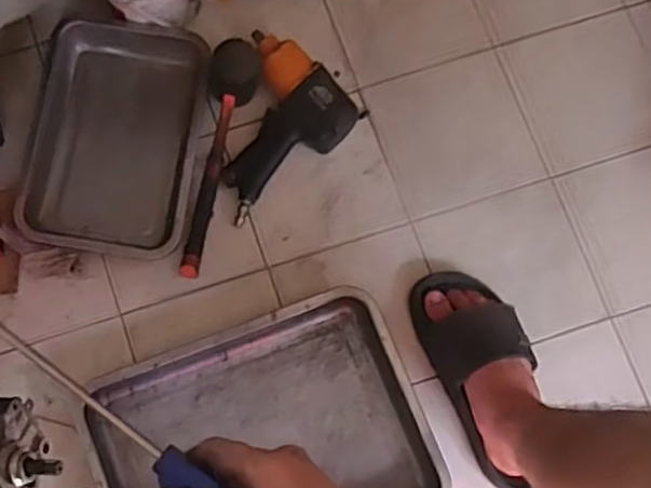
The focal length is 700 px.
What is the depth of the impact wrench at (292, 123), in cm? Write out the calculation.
Edge pixels: (234, 224), (363, 109)
Real size parallel to the image plane ~ 22.4 cm
Size in pixels = sqrt((363 - 234)**2 + (224 - 109)**2) = 173 px
Depth = focal length * real size / size in pixels = 700 * 22.4 / 173 = 90.6 cm
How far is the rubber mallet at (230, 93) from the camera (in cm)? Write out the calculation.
Edge pixels: (230, 38), (196, 278)
Real size parallel to the image plane ~ 30.5 cm
Size in pixels = sqrt((230 - 196)**2 + (278 - 38)**2) = 242 px
Depth = focal length * real size / size in pixels = 700 * 30.5 / 242 = 88.2 cm
